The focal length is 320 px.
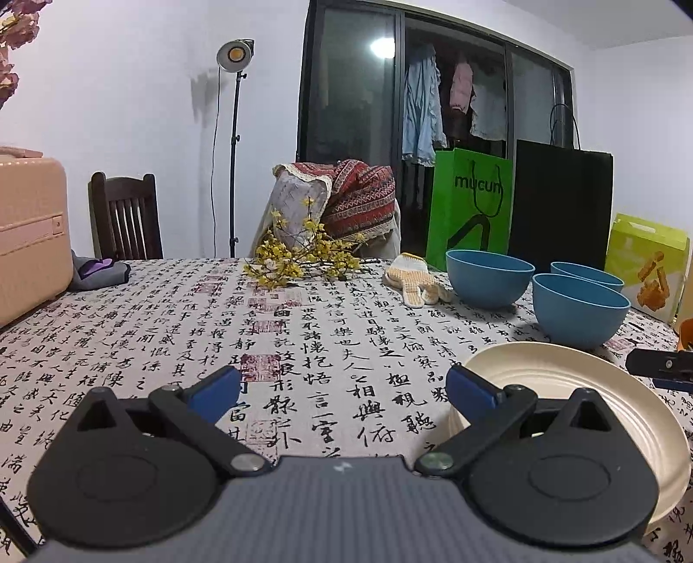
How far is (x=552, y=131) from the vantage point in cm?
220.5

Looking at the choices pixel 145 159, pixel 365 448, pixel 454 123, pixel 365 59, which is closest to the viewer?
pixel 365 448

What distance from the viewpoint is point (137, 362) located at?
10.72 inches

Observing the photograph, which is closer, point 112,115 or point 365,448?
point 365,448

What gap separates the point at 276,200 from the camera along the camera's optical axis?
116.7cm

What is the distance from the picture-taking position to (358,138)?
2058 millimetres

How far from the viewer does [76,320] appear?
339 millimetres

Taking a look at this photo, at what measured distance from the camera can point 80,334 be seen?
30.6 centimetres

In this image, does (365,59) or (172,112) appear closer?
(172,112)

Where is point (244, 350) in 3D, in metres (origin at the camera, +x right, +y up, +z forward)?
(-0.103, -0.065, 0.325)

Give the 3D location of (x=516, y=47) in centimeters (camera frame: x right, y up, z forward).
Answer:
(149.2, 207.6, 190.9)

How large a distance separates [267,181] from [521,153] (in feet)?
4.970

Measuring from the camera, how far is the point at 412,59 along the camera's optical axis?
2384mm

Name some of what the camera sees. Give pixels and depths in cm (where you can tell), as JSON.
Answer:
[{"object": "pink case", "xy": [30, 234]}, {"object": "lime box", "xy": [646, 264]}, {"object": "white knit glove", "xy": [414, 279], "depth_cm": 55.2}, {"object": "yellow flower sprig", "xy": [299, 260]}]

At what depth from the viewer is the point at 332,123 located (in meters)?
1.993

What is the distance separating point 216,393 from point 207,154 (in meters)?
1.970

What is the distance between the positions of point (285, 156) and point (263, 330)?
5.593 feet

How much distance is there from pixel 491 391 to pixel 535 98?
3103mm
